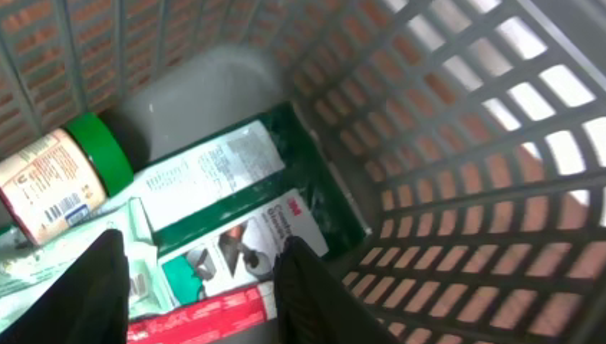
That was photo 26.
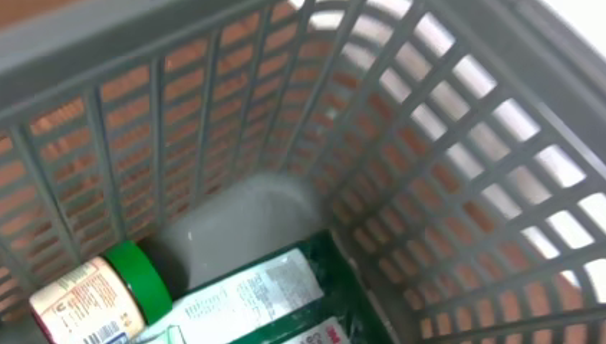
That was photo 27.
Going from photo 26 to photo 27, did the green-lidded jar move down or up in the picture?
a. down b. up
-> a
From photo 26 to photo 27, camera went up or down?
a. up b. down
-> a
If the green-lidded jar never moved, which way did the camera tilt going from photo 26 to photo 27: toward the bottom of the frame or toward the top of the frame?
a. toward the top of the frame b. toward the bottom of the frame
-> a
